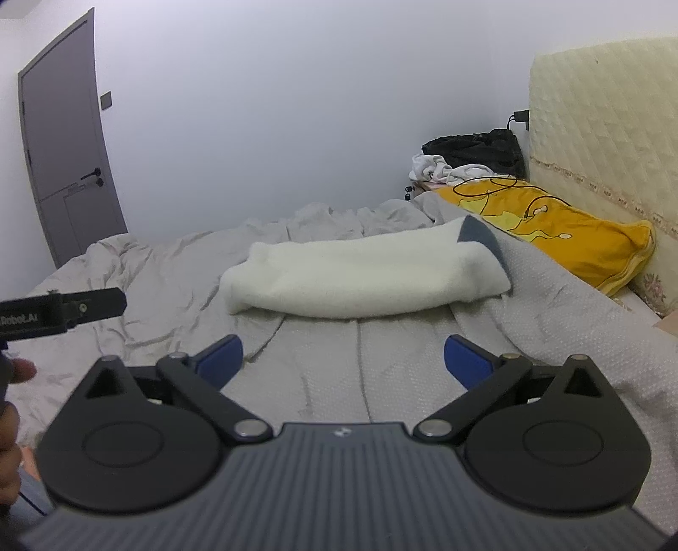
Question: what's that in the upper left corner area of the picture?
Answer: it's a grey door with a dark handle, set in a pale wall.

Question: What distance separates the yellow pillow at 551,229 from the camera?
Answer: 0.541 metres

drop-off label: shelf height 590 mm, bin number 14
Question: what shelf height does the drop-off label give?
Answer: 590 mm

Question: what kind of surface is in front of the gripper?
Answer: it's a wide, soft-looking surface covered in a rumpled light grey cloth.

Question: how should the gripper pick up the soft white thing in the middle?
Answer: pinch a fold and lift gently

